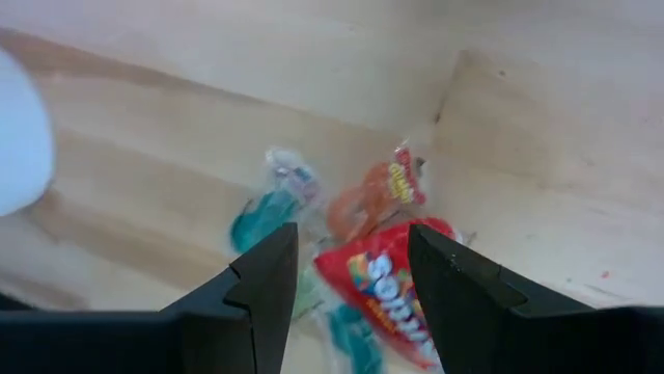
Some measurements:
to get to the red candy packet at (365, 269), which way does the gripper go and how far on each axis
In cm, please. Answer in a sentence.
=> The fingertips will meet the red candy packet at (365, 269) after a gripper-frame move of 0.5 cm right, 3.1 cm down and 3.0 cm forward.
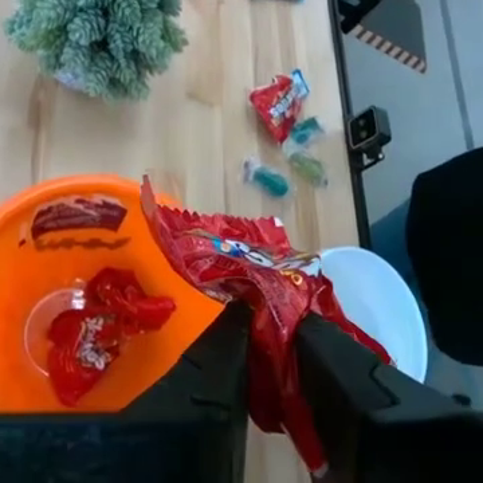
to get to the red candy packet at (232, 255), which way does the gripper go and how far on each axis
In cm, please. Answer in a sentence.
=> The fingertips will meet the red candy packet at (232, 255) after a gripper-frame move of 0.9 cm left, 1.3 cm up and 1.2 cm forward.
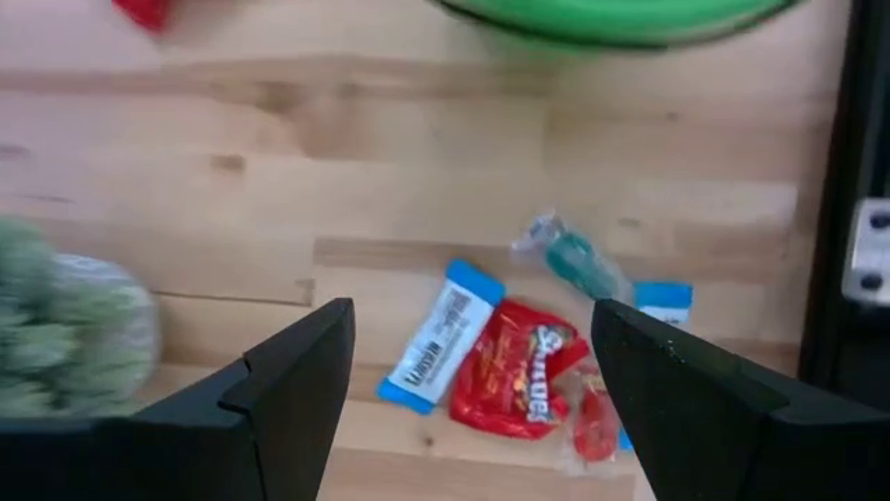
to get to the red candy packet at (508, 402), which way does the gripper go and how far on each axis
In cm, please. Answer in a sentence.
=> The fingertips will meet the red candy packet at (508, 402) after a gripper-frame move of 2.7 cm right, 11.8 cm down and 11.5 cm forward.
